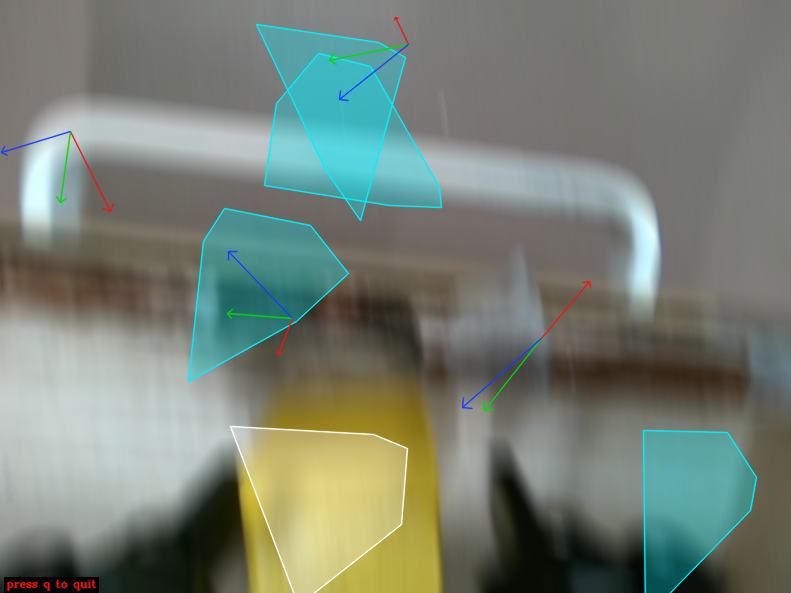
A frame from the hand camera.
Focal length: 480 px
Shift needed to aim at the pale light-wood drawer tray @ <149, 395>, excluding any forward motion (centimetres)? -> left by 7.1, then up by 2.9
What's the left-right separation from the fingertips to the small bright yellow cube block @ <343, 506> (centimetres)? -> left by 0.3
